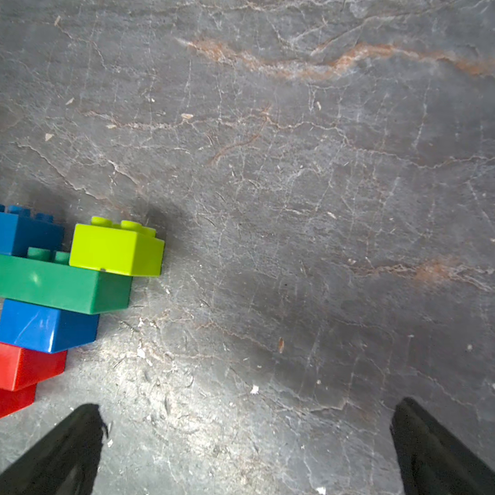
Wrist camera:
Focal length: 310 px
With respect to the fingers, the small lime-green square brick @ (122, 249) is located on the left.
Along where the gripper points, the separation between its tips and the top blue brick @ (1, 232) is 78 millimetres.
The left-right offset of the top blue brick @ (1, 232) with respect to the end effector is 122 millimetres to the left.
